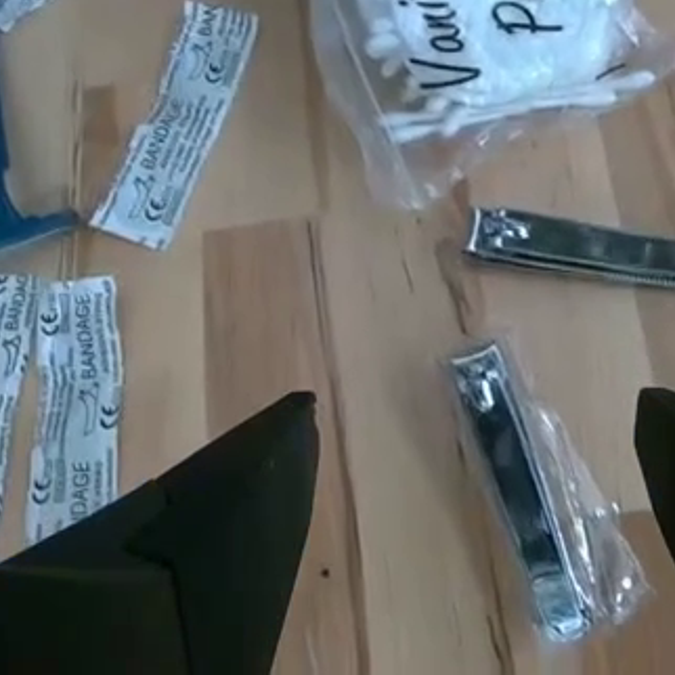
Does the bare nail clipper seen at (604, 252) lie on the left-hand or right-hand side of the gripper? Right
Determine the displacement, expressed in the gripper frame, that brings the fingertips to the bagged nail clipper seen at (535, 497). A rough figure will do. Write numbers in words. Two centimetres to the right / six centimetres down / five centimetres forward
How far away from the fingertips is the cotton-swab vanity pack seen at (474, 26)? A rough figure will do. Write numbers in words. Thirteen centimetres
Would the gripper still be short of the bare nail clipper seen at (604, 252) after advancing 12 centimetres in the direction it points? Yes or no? No
